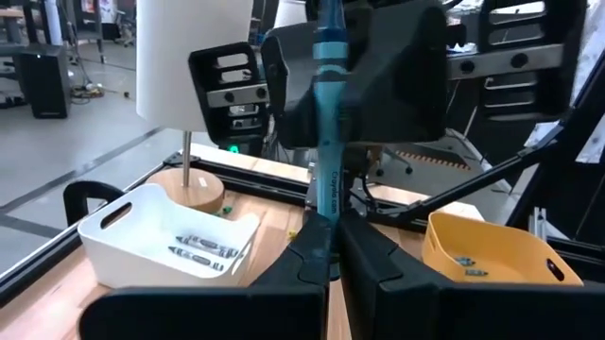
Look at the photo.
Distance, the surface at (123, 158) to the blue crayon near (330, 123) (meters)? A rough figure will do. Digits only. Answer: 2.8
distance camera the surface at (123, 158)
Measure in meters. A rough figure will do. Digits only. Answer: 2.5
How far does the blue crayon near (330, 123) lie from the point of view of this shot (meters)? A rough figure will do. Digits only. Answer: 0.1
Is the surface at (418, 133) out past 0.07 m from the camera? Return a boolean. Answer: True
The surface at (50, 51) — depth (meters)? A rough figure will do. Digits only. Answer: 2.8
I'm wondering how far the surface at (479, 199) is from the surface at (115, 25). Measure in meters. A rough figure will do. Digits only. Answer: 6.2
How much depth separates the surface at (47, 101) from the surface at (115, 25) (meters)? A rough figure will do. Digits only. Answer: 2.5
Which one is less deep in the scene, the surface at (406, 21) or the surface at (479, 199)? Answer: surface at (406, 21)
